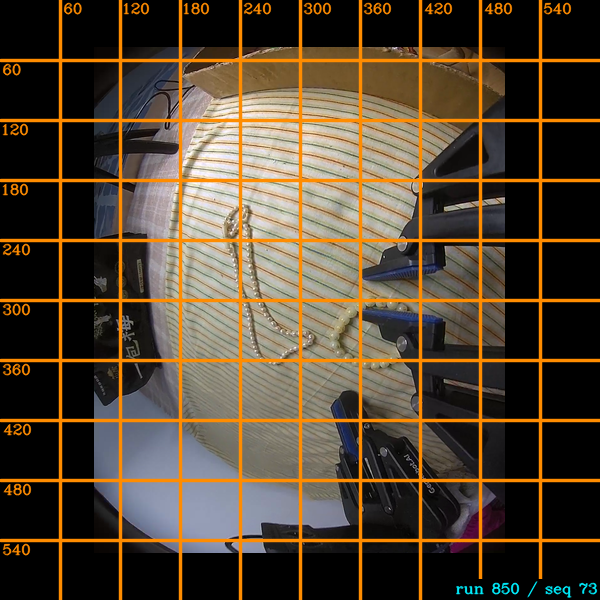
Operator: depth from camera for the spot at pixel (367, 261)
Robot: That's 4.8 inches.
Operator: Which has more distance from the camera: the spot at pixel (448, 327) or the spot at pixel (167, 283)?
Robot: The spot at pixel (167, 283) lies farther out.
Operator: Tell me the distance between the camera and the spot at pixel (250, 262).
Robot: 5.6 inches or so.
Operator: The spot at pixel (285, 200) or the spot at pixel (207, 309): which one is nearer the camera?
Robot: That would be the spot at pixel (285, 200).
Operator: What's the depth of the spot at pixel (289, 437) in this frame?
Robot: Roughly 7.6 inches from the viewpoint.
